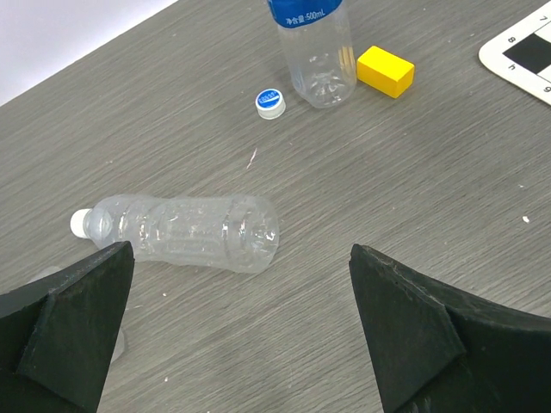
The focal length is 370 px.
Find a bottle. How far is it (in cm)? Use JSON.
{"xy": [215, 232], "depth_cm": 28.0}
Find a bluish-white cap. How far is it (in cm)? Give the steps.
Pixel: (270, 101)
Edges: (266, 90), (275, 118)
Size in the image = sqrt((275 - 266)^2 + (118 - 90)^2) = 29 px
Real size: about 3.1 cm
Distance = focal length * real size / size in the image = 370 * 3.1 / 29 = 39.6 cm
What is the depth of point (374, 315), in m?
0.123
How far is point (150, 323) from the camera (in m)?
0.335
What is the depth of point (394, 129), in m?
0.352
